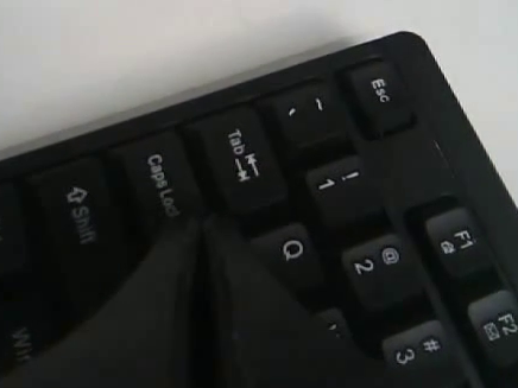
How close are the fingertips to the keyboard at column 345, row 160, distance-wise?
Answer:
about 4.4 cm
